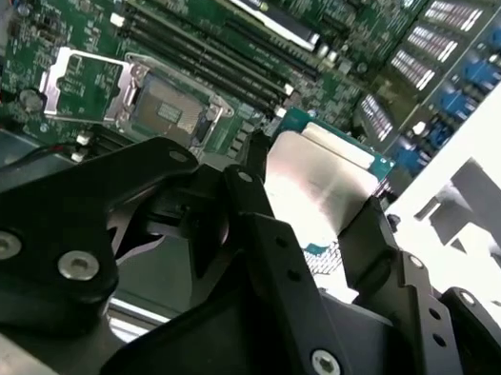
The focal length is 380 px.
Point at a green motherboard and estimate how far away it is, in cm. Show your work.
Pixel: (205, 54)
Edge pixels: (4, 70), (380, 70)
Size in the image = 380 − 4 = 376 px
Real size ≈ 32.4 cm
Distance from the camera = focal length × real size / size in the image = 380 × 32.4 / 376 = 32.7 cm
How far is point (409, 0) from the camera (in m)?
0.293
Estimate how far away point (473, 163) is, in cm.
38.1
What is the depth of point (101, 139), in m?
0.355
